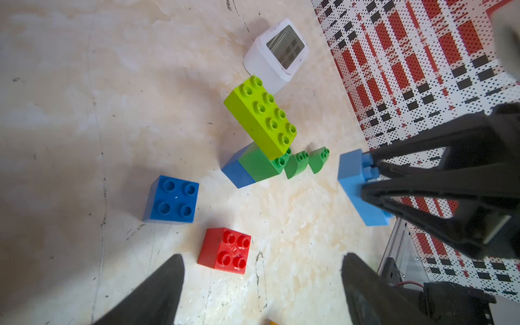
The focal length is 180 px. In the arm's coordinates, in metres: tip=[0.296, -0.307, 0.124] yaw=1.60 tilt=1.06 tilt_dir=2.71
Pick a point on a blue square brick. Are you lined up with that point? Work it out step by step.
Blue square brick: pixel (171, 199)
Going straight down, the gripper lands at: (189, 257)
Gap right in the image ≈ -0.034 m
Gap up in the image ≈ 0.040 m
Image right, in the arm's axes = (cos(yaw), sin(yaw)) = (cos(1.60), sin(1.60)) = (-0.029, 1.000)
Image up, in the arm's axes = (-sin(yaw), cos(yaw)) = (-1.000, -0.029)
Move = gap right × image right + gap up × image up = -0.034 × (-0.029, 1.000) + 0.040 × (-1.000, -0.029) = (-0.039, -0.035) m
New position = tip + move = (0.296, -0.307) + (-0.039, -0.035) = (0.257, -0.342) m
Distance to move = √((-0.039)² + (-0.035)²) = 0.052 m
Lined up (within 0.02 m)? 0.052 ≥ 0.02, so no
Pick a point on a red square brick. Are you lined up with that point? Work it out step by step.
Red square brick: pixel (225, 251)
Going straight down, the gripper lands at: (189, 257)
Gap right in the image ≈ 0.017 m
Gap up in the image ≈ 0.006 m
Image right, in the arm's axes = (cos(yaw), sin(yaw)) = (cos(1.60), sin(1.60)) = (-0.029, 1.000)
Image up, in the arm's axes = (-sin(yaw), cos(yaw)) = (-1.000, -0.029)
Move = gap right × image right + gap up × image up = 0.017 × (-0.029, 1.000) + 0.006 × (-1.000, -0.029) = (-0.006, 0.017) m
New position = tip + move = (0.296, -0.307) + (-0.006, 0.017) = (0.290, -0.290) m
Distance to move = √((-0.006)² + 0.017²) = 0.018 m
Lined up (within 0.02 m)? 0.018 < 0.02, so yes
